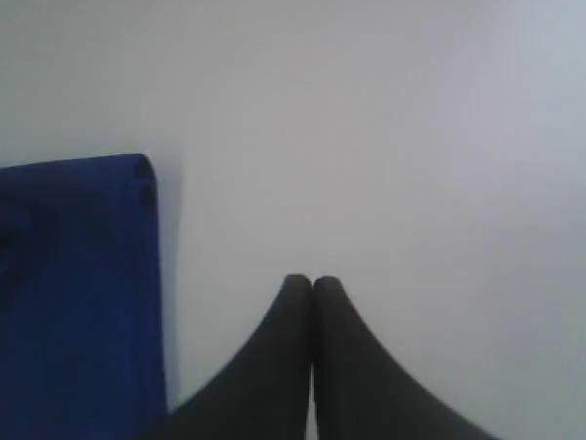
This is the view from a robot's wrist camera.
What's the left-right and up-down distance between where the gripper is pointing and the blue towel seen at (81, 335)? 11 cm to the left / 7 cm down.
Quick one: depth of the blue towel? 23 cm.
